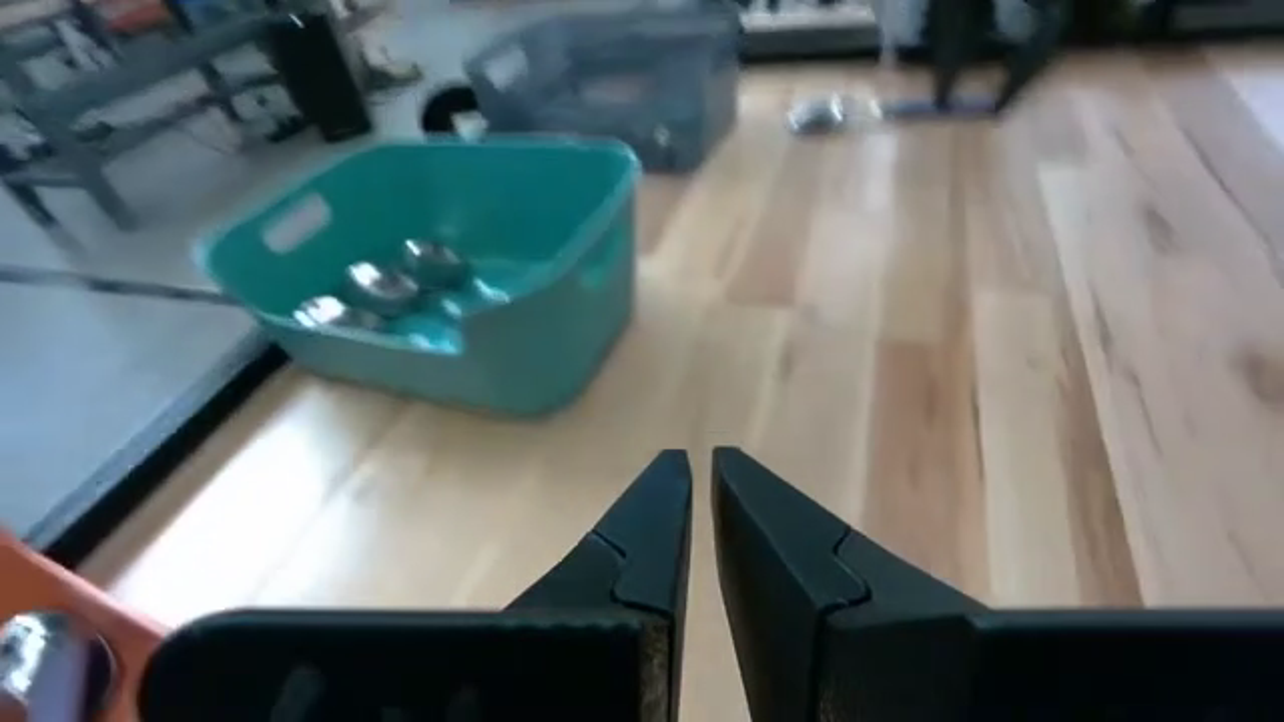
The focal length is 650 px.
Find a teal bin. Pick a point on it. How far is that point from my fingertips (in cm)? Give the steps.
Where the fingertips would meet: pixel (706, 480), depth ≈ 11.0 cm
Teal bin: pixel (518, 199), depth ≈ 37.9 cm
Ahead = object depth - fingertip depth = 37.9 - 11.0 = 26.9 cm
Right of the fingertips ≈ -8.5 cm
Down from the fingertips ≈ -11.7 cm
Straight-line distance = √(ahead² + right² + down²) = √(26.9² + (-8.5)² + (-11.7)²) = 30.5 cm
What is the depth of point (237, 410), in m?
0.347
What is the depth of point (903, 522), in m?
0.240
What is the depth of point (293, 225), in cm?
37.3
